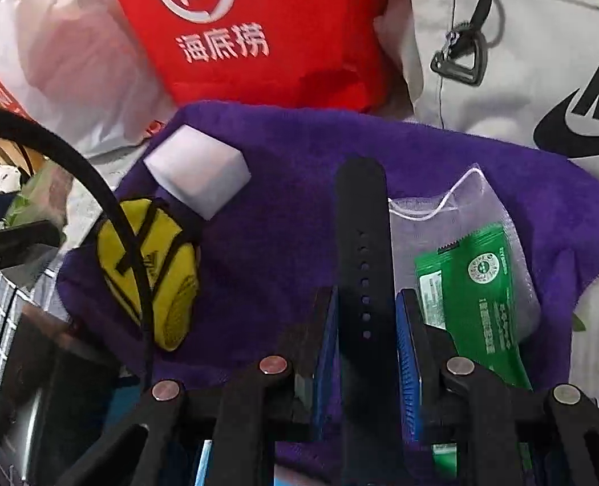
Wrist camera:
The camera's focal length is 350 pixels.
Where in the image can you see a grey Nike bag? column 588, row 50
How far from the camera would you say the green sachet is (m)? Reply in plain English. Estimated at 0.157 m.
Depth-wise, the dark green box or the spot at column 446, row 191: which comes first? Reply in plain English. I can't answer that: there isn't a dark green box in the photo.
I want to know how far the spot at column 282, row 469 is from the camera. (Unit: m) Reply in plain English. 0.123 m.
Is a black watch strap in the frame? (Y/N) Y.
